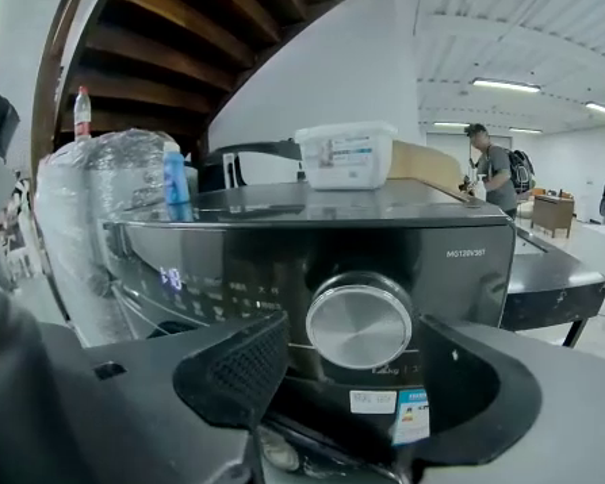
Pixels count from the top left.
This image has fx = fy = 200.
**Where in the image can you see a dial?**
<360, 323>

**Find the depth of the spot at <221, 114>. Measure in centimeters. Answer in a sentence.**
Its depth is about 161.5 centimeters.

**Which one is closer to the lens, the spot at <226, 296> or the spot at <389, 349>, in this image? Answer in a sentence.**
The closer one is the spot at <389, 349>.

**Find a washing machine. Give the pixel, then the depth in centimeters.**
<247, 246>, 14.7 centimeters

